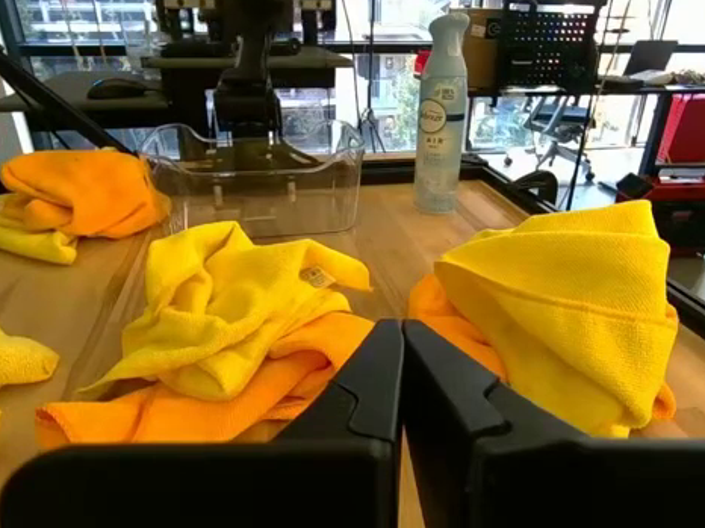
<question>left or right: which way does the orange towel at (88, 195) go to reach the fuzzy yellow towel at (236, 292)?
(A) right (B) left</question>
<answer>A</answer>
<question>Is the fuzzy yellow towel at (236, 292) closer to the camera than the orange towel at (88, 195)? Select closer if so, farther if not.
(A) farther (B) closer</question>
<answer>B</answer>
<question>Direction in the image for moving the fuzzy yellow towel at (236, 292) to the orange towel at (88, 195)? Select up or down.
(A) down (B) up</question>
<answer>B</answer>
